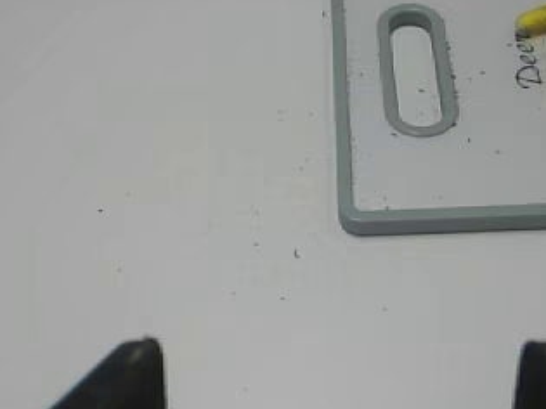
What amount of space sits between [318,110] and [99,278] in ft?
0.493

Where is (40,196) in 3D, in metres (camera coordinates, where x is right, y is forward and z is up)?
(-0.120, 0.452, 0.004)

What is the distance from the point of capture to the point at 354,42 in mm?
498

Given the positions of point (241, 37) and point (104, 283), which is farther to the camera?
point (241, 37)

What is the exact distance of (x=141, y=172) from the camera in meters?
0.456

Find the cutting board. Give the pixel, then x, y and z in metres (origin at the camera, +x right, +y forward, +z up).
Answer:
(363,160), at (0.047, 0.440, 0.023)

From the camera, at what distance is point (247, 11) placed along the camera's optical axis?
53.2 cm

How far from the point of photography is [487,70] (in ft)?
1.547

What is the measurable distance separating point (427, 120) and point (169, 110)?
5.72 inches

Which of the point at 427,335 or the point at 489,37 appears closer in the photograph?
the point at 427,335

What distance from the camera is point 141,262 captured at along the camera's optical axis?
1.373 ft

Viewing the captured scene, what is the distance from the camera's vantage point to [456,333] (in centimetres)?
37.8

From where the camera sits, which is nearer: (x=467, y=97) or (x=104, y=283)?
(x=104, y=283)

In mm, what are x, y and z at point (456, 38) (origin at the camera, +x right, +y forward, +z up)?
(108, 491, 97)

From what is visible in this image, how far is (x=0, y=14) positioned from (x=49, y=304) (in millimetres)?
229

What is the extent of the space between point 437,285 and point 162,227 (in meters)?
0.140

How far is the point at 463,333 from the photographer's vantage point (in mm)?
377

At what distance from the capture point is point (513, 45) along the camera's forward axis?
18.96 inches
